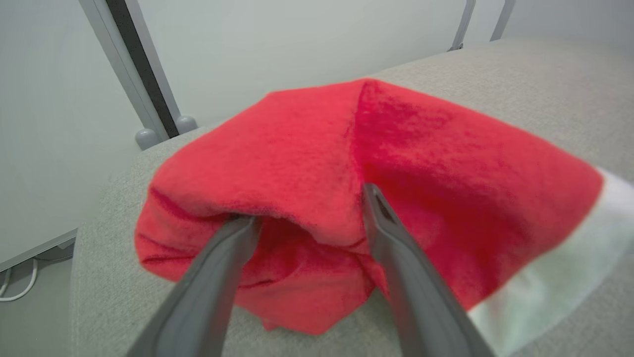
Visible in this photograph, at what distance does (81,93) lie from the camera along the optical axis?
0.378 metres

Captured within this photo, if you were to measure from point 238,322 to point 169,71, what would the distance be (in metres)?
0.469

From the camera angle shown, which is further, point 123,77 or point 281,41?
point 281,41

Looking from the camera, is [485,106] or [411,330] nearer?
[411,330]

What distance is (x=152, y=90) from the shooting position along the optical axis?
446mm

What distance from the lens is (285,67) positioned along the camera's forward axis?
0.573 metres

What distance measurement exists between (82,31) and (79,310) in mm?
401

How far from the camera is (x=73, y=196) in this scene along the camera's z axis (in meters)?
0.449

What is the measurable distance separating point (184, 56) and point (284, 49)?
0.694 feet

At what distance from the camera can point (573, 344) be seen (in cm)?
11.2

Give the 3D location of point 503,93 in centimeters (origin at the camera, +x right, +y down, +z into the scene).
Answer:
(24.8, -10.8, 30.9)

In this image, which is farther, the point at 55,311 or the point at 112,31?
the point at 55,311

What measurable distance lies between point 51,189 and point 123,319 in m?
0.456

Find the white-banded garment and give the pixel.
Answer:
[446, 189]

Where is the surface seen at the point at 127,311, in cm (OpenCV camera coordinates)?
(-12.2, 8.8, 15.1)

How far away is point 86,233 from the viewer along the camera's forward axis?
0.209 meters

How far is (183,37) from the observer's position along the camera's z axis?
42.2cm

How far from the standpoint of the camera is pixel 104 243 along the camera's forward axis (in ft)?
0.652
